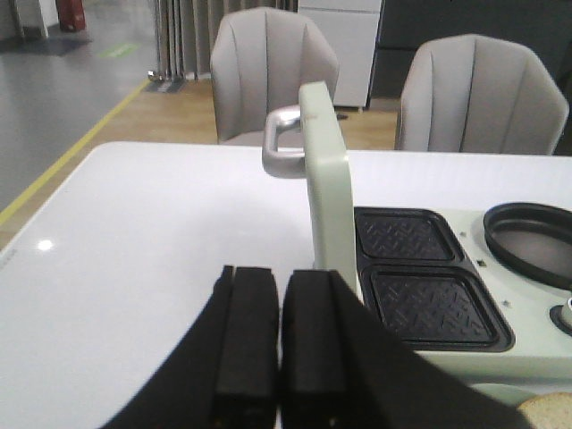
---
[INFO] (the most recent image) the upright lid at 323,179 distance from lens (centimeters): 31.6
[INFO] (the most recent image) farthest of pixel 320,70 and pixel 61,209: pixel 320,70
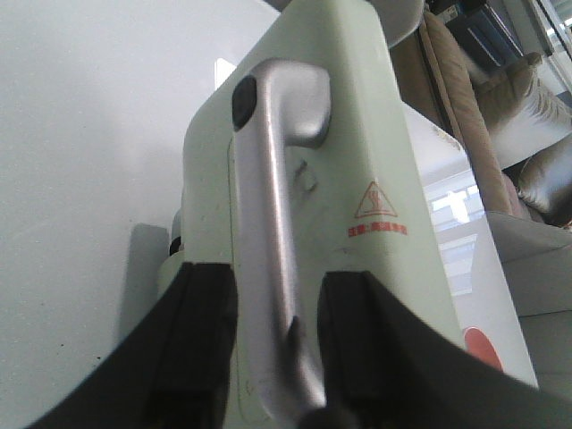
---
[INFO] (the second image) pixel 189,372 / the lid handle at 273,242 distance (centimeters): 4.4
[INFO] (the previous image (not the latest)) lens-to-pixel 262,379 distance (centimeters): 7.6
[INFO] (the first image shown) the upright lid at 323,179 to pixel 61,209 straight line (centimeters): 52.1
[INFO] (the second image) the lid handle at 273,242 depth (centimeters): 11.3
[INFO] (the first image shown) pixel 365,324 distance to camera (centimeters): 8.7
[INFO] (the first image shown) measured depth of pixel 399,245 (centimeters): 54.6
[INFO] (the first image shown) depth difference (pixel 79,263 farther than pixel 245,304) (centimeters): 47.6
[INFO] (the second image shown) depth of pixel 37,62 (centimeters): 34.7
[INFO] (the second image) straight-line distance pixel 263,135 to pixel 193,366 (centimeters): 6.5
